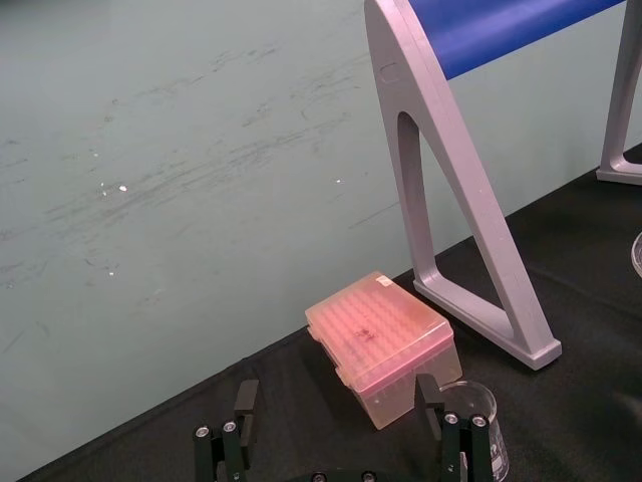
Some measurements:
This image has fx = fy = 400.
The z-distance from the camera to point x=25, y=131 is 21.7 inches.
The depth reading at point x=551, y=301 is 12.3 inches.
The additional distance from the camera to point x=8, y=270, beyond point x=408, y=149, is 11.1 inches.
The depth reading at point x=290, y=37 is 24.2 inches.
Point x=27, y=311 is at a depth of 24.5 inches.
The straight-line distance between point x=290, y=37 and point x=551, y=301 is 20.8 inches.
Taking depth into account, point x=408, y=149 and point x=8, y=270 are 24.6 inches apart.
